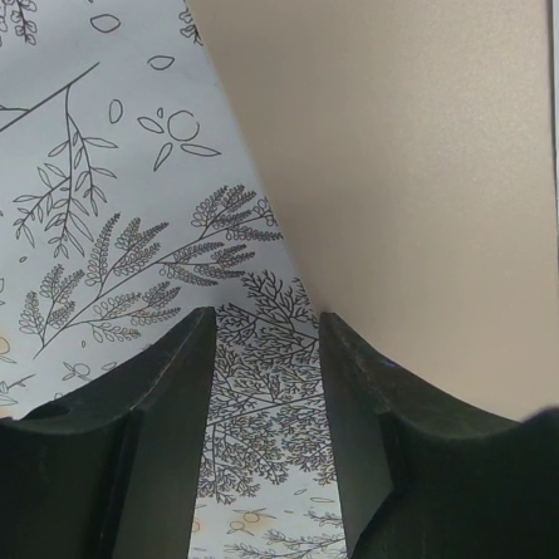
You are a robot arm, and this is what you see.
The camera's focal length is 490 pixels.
**Question:** right shift needed to reach the sheet at (72, 201)?
**Answer:** Nope

**Question:** Which way should I jog the tool to line it up with the tan-brown cardboard folder, left or right? Tell me briefly.
**Answer:** From what I can see, right.

**Question:** Compute the depth of the sheet at (72, 201) in camera coordinates. Tell me briefly.
**Answer:** 14.1 centimetres or so.

**Question:** remaining fingertip advance to the tan-brown cardboard folder? Tell me briefly.
**Answer:** Close to 2.5 centimetres.

